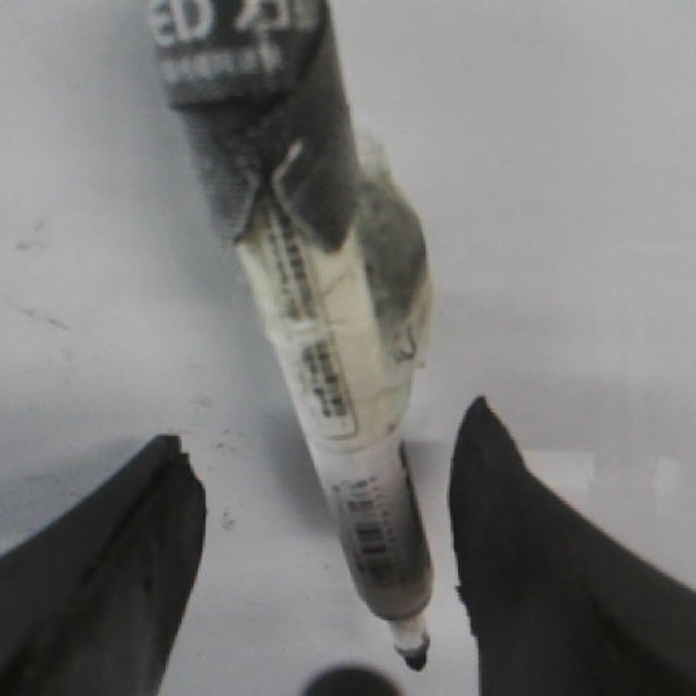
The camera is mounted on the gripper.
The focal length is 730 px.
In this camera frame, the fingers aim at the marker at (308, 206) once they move up.
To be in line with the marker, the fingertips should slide 0.002m left.
